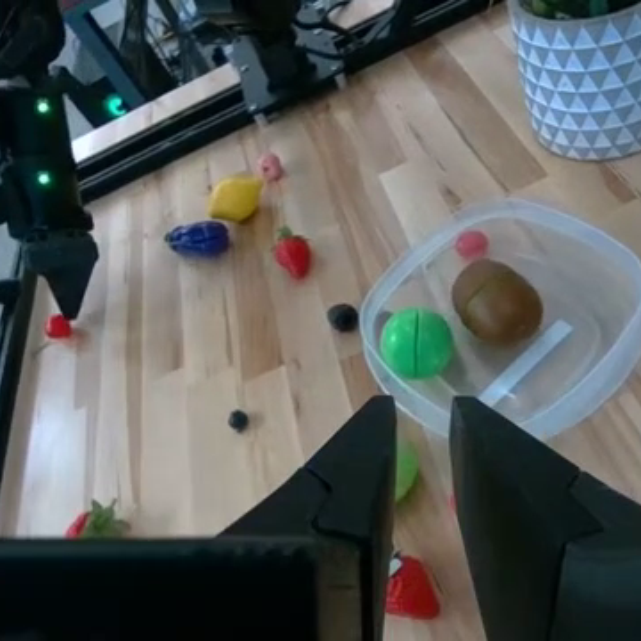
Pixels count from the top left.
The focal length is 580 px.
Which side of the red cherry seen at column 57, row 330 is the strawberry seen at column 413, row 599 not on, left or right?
Left.
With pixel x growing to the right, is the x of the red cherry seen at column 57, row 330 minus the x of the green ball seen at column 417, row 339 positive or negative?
Negative.
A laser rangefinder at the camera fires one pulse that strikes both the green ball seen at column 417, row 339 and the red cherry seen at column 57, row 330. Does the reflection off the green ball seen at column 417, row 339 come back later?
No.
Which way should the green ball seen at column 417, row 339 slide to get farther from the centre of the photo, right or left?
Right.
